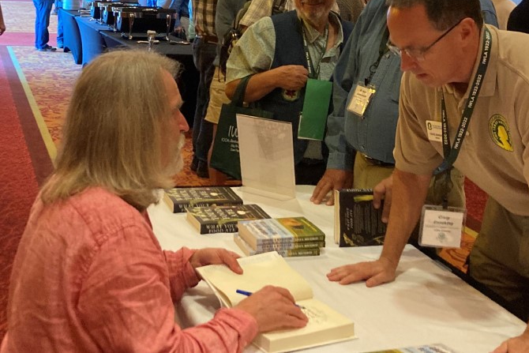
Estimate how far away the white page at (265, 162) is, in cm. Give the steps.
Endpoints: (263, 118), (269, 197)
True span ≈ 25.9 cm
Span in pixels = √((269 - 263)² + (197 - 118)²) = 79 px
Focal length ≈ 680 px
Distance from the camera = focal length · true span / span in pixels = 680 · 25.9 / 79 = 222.9 cm
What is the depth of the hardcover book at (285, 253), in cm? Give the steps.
Endpoints: (235, 243), (320, 253)
True span ≈ 22.0 cm
Span in pixels = √((320 - 235)² + (253 - 243)²) = 86 px
Distance from the camera = focal length · true span / span in pixels = 680 · 22.0 / 86 = 174.0 cm
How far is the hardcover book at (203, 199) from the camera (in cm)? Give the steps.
Endpoints: (165, 202), (236, 194)
True span ≈ 22.4 cm
Span in pixels = √((236 - 165)² + (202 - 194)²) = 71 px
Distance from the camera = focal length · true span / span in pixels = 680 · 22.4 / 71 = 214.5 cm
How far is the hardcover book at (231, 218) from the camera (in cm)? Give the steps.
Endpoints: (187, 220), (270, 216)
True span ≈ 23.7 cm
Span in pixels = √((270 - 187)² + (220 - 216)²) = 83 px
Distance from the camera = focal length · true span / span in pixels = 680 · 23.7 / 83 = 194.2 cm
